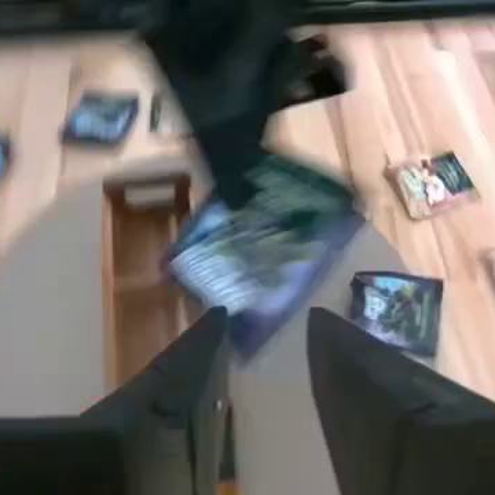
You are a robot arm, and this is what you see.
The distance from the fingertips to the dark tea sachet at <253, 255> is 2.4 in.
